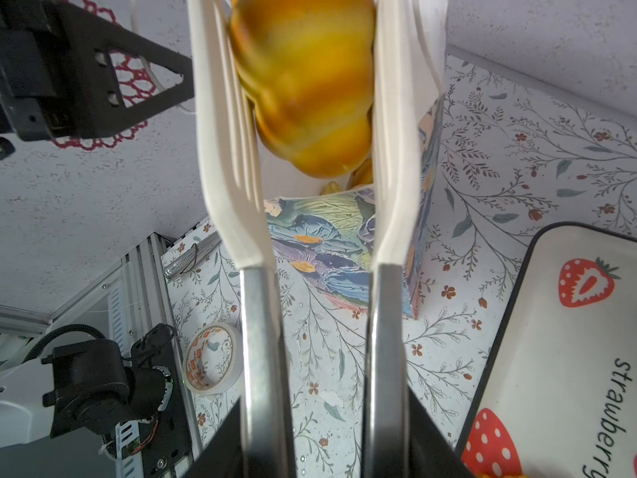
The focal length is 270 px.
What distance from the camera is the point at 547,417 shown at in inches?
10.10

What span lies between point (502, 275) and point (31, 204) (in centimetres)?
72.5

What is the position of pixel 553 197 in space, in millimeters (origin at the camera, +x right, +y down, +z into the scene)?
(311, -51, 339)

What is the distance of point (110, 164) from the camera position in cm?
48.1

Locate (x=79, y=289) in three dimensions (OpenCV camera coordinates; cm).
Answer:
(-52.1, 10.2, 60.5)

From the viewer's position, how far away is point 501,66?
473mm

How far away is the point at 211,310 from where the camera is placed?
1.515 feet

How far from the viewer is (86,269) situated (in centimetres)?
58.4

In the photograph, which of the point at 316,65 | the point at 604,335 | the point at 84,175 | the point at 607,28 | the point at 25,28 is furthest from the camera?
the point at 84,175

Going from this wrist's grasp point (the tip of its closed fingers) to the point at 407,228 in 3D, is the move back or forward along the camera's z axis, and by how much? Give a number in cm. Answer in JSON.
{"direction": "back", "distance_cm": 3.0}

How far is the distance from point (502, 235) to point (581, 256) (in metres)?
0.08

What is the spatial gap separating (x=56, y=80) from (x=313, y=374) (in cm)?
35.2

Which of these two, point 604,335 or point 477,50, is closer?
point 604,335

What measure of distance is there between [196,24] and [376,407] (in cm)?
10.1

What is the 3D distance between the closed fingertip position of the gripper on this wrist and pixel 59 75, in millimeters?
205

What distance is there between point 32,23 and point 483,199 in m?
0.45

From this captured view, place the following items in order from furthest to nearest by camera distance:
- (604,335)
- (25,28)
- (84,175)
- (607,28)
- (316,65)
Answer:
(84,175)
(607,28)
(604,335)
(25,28)
(316,65)

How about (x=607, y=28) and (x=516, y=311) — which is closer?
(x=516, y=311)

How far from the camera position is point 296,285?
423mm

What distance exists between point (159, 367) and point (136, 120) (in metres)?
0.38

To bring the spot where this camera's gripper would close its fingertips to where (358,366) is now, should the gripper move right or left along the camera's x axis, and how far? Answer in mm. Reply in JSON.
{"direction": "right", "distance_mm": 49}

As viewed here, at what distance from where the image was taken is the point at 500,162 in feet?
1.26

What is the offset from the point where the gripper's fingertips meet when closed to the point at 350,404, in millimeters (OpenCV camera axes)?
(36, 140, 233)

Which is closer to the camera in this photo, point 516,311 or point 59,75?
point 59,75

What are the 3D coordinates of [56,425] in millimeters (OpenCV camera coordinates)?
(-275, 183, 296)

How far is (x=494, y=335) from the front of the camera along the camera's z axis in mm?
301

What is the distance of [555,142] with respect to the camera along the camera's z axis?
368 mm
